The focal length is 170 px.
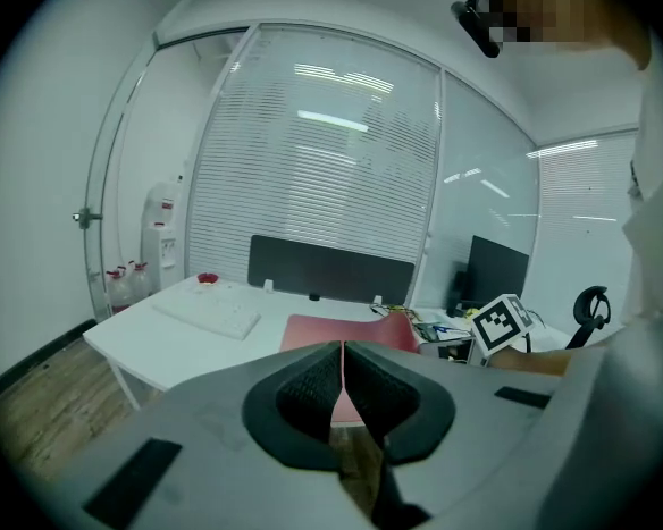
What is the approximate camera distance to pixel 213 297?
1.851 feet

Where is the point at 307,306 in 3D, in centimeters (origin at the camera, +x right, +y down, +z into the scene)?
(-10.2, 17.5, 70.3)

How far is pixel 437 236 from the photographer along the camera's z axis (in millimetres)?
842

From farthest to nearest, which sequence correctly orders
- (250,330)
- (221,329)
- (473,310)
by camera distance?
(473,310) → (250,330) → (221,329)

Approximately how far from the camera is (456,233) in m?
0.853

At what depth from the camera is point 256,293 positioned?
713 mm

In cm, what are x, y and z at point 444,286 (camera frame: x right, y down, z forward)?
(67.0, 13.4, 90.6)

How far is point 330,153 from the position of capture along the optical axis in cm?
70.9

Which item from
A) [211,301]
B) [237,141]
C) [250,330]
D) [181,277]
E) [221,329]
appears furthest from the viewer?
[181,277]

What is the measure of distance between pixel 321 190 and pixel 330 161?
144 millimetres

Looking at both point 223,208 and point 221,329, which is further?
point 223,208

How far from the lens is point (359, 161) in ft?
2.393

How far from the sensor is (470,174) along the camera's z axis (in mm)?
793

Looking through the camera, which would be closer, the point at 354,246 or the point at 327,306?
the point at 327,306

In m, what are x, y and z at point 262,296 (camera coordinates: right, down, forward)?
(-0.290, 0.136, 0.697)

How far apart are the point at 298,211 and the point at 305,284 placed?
0.333 meters

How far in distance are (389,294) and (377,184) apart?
0.550 metres

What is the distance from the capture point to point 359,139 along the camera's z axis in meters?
0.705

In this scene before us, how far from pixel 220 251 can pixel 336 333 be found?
2.116 feet

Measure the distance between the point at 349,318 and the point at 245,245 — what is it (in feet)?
1.845

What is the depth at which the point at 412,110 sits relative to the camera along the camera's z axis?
0.690m

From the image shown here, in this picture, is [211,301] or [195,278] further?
[195,278]

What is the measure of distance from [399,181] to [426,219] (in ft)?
0.828
